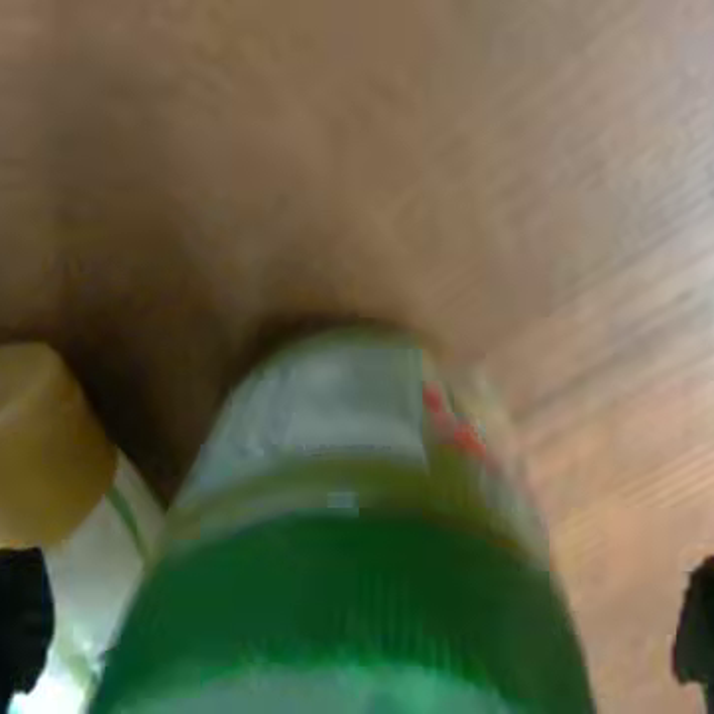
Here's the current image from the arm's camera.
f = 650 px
Question: How far from the tips of my gripper is the green jar at pixel <350, 536>? Give it in m.
Answer: 0.017m.

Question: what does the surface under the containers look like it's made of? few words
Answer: Wood or wood-look laminate

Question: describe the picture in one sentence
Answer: A blurry close-up from above of a labelled container with a green lid, next to a white one with a yellowish-brown cap, on a brown wood-grain surface, with dark gripper tips at the lower edges.

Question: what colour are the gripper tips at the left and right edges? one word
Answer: Black

